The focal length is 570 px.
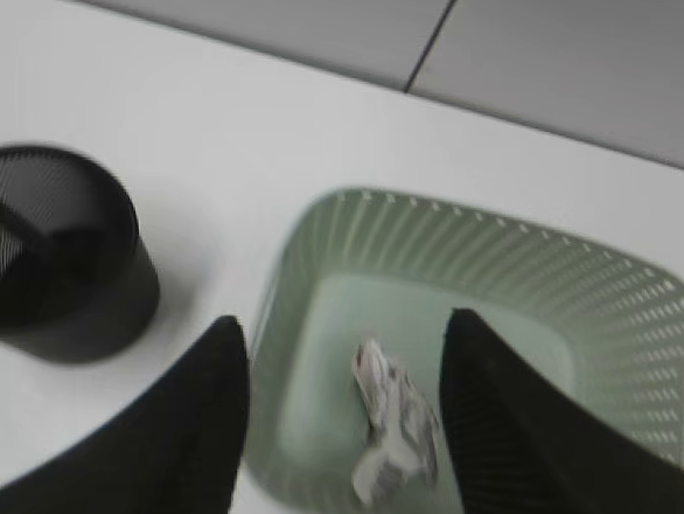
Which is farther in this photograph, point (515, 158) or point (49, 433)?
point (515, 158)

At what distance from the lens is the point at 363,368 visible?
0.31 meters

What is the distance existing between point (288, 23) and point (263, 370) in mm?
224

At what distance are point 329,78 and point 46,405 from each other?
0.807 feet

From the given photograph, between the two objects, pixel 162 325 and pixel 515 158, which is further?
pixel 515 158

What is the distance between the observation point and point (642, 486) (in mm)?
64

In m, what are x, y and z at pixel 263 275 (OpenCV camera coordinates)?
(-0.044, 0.010, 0.321)

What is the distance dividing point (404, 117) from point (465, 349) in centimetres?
29.0

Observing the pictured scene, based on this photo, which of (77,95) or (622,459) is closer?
(622,459)

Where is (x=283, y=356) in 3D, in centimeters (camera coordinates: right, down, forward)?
(-3.0, 5.1, 29.6)

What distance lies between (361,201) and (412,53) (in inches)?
5.88

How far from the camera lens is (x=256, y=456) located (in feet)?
0.84

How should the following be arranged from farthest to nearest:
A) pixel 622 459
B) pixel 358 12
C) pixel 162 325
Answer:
pixel 358 12
pixel 162 325
pixel 622 459

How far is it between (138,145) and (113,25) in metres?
0.08

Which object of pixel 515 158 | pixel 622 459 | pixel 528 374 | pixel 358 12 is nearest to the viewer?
pixel 622 459

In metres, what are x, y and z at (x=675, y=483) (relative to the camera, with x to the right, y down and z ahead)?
(0.037, 0.025, 0.065)

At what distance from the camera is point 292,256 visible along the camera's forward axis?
0.881 ft

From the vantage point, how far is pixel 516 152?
0.38 metres

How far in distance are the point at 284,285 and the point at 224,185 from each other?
0.09m

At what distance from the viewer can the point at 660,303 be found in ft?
0.91

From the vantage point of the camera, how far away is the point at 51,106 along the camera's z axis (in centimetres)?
32.9

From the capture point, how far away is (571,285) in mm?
306

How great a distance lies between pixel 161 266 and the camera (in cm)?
31.2
